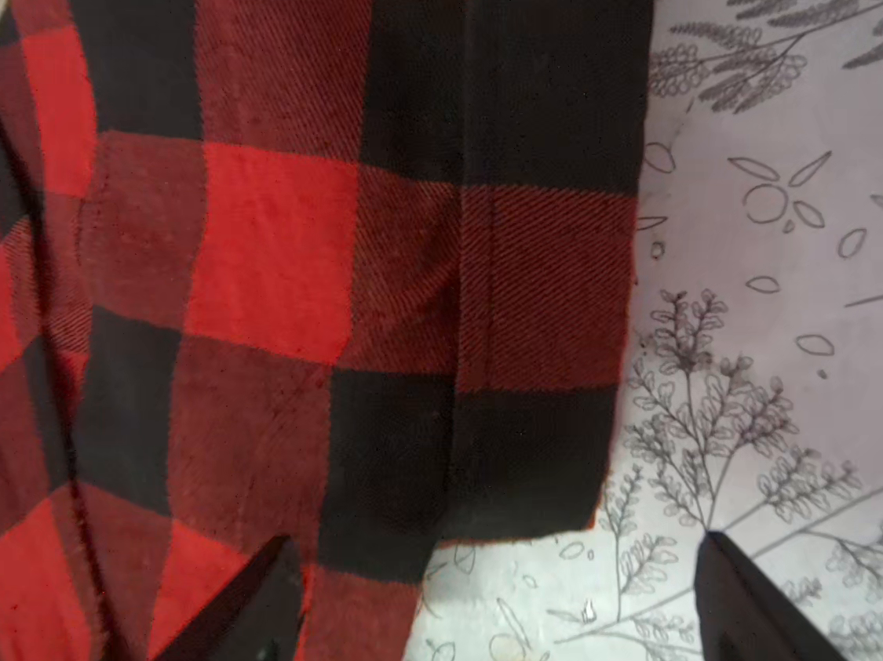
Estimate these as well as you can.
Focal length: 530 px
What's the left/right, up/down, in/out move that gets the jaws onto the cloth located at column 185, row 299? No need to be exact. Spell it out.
Seven centimetres to the left; three centimetres up; four centimetres forward

